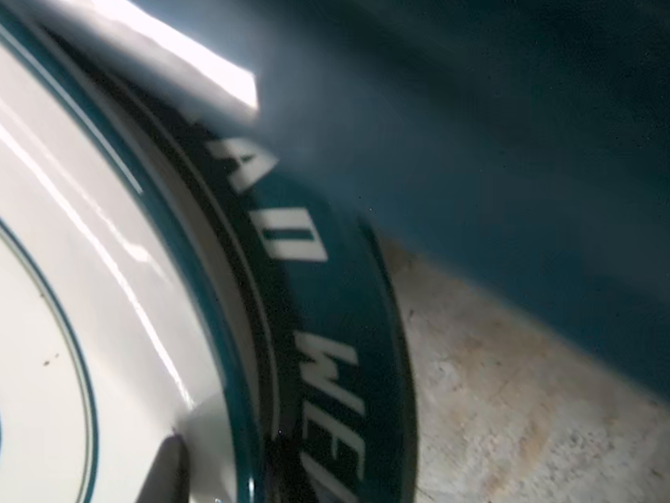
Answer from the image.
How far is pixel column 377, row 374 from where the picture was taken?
Pixel column 377, row 374 sits about 8.5 cm away.
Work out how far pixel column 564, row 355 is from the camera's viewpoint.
Its depth is about 11.9 cm.
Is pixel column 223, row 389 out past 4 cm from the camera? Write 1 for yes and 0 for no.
1
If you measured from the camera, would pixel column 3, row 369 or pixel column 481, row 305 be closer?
I'd say pixel column 3, row 369.
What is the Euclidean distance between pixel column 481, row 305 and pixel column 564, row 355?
1.8 cm
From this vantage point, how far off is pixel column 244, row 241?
I'd say 8.4 cm.
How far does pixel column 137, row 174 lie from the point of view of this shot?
The camera is 7.3 cm from pixel column 137, row 174.
